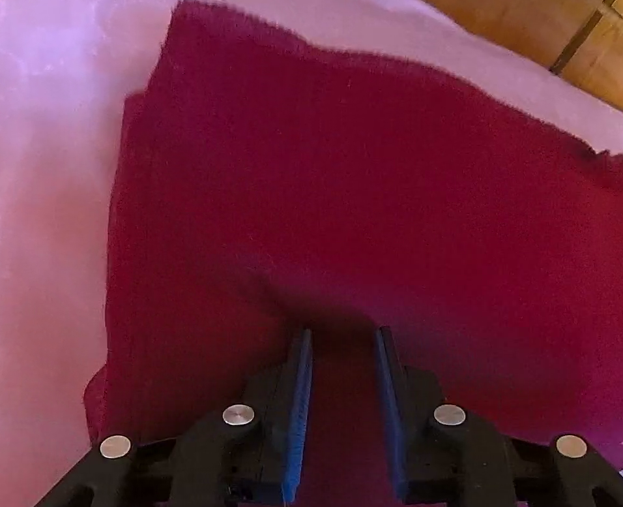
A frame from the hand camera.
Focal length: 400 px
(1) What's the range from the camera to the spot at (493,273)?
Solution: approximately 0.171 m
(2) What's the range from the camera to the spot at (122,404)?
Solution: approximately 0.102 m
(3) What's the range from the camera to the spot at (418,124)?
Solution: approximately 0.194 m
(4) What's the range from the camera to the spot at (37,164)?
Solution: approximately 0.155 m
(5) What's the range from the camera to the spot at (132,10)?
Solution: approximately 0.230 m
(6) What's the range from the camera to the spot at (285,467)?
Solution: approximately 0.067 m
